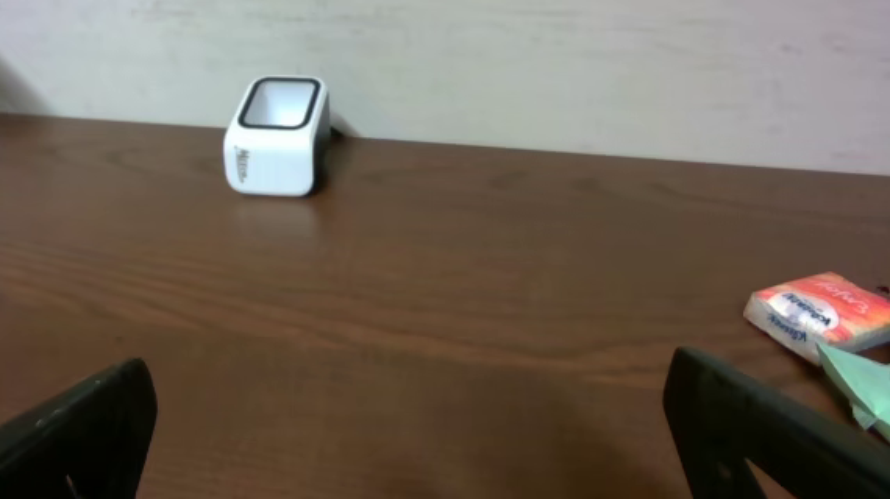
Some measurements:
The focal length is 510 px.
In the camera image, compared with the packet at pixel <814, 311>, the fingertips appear lower.
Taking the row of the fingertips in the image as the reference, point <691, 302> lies above it.
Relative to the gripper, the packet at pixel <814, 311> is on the right.
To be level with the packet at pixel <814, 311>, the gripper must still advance 8.3 inches.
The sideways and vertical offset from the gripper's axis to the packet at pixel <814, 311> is 10.9 inches right and 5.0 inches down.
